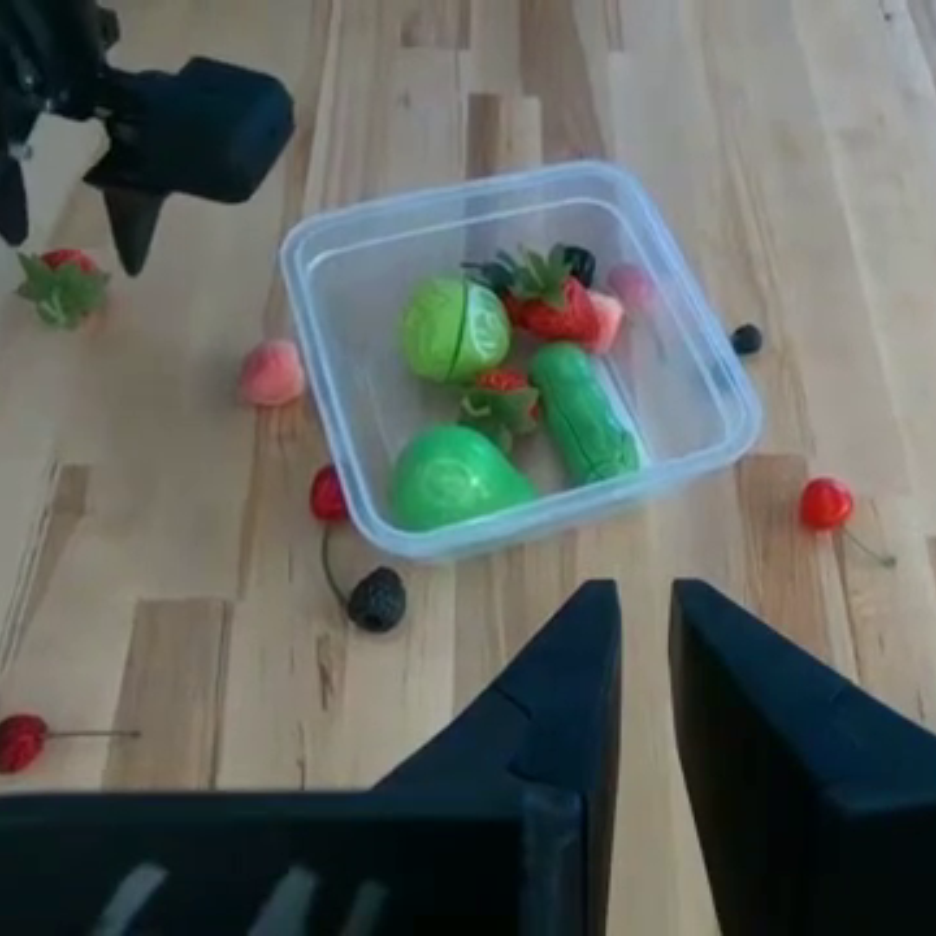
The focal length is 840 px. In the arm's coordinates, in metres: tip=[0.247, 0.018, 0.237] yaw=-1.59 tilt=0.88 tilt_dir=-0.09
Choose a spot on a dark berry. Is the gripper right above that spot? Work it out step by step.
Dark berry: pixel (378, 599)
Spot straight below the gripper: (541, 837)
Offset right in the image ≈ -0.071 m
Offset up in the image ≈ 0.089 m
Image right, in the arm's axes = (cos(yaw), sin(yaw)) = (cos(-1.59), sin(-1.59)) = (-0.019, -1.000)
Image up, in the arm's axes = (-sin(yaw), cos(yaw)) = (1.000, -0.019)
Move = offset right * image right + offset up * image up = -0.071 * (-0.019, -1.000) + 0.089 * (1.000, -0.019) = (0.090, 0.069) m
Target = tip + move = (0.247, 0.018) + (0.090, 0.069) = (0.337, 0.087) m
Length of the move = sqrt(0.090^2 + 0.069^2) = 0.113 m
Lined up (within 0.02 m)? 0.113 >= 0.02, so no
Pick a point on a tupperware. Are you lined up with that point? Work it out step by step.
Tupperware: pixel (505, 352)
Spot straight below the gripper: (541, 837)
Offset right in the image ≈ -0.023 m
Offset up in the image ≈ 0.210 m
Image right, in the arm's axes = (cos(yaw), sin(yaw)) = (cos(-1.59), sin(-1.59)) = (-0.019, -1.000)
Image up, in the arm's axes = (-sin(yaw), cos(yaw)) = (1.000, -0.019)
Move = offset right * image right + offset up * image up = -0.023 * (-0.019, -1.000) + 0.210 * (1.000, -0.019) = (0.210, 0.019) m
Target = tip + move = (0.247, 0.018) + (0.210, 0.019) = (0.457, 0.037) m
Length of the move = sqrt(0.210^2 + 0.019^2) = 0.211 m
Lined up (within 0.02 m)? 0.211 >= 0.02, so no
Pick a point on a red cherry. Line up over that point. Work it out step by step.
Red cherry: pixel (828, 503)
Spot straight below the gripper: (541, 837)
Offset right in the image ≈ 0.128 m
Offset up in the image ≈ 0.141 m
Image right, in the arm's axes = (cos(yaw), sin(yaw)) = (cos(-1.59), sin(-1.59)) = (-0.019, -1.000)
Image up, in the arm's axes = (-sin(yaw), cos(yaw)) = (1.000, -0.019)
Move = offset right * image right + offset up * image up = 0.128 * (-0.019, -1.000) + 0.141 * (1.000, -0.019) = (0.139, -0.131) m
Target = tip + move = (0.247, 0.018) + (0.139, -0.131) = (0.386, -0.113) m
Length of the move = sqrt(0.139^2 + (-0.131)^2) = 0.191 m
Lined up to begin with (within 0.02 m)? 0.191 >= 0.02, so no
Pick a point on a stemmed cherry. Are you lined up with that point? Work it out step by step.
Stemmed cherry: pixel (14, 744)
Spot straight below the gripper: (541, 837)
Offset right in the image ≈ -0.199 m
Offset up in the image ≈ 0.026 m
Image right, in the arm's axes = (cos(yaw), sin(yaw)) = (cos(-1.59), sin(-1.59)) = (-0.019, -1.000)
Image up, in the arm's axes = (-sin(yaw), cos(yaw)) = (1.000, -0.019)
Move = offset right * image right + offset up * image up = -0.199 * (-0.019, -1.000) + 0.026 * (1.000, -0.019) = (0.030, 0.199) m
Target = tip + move = (0.247, 0.018) + (0.030, 0.199) = (0.277, 0.217) m
Length of the move = sqrt(0.030^2 + 0.199^2) = 0.201 m
Lined up (within 0.02 m)? 0.201 >= 0.02, so no
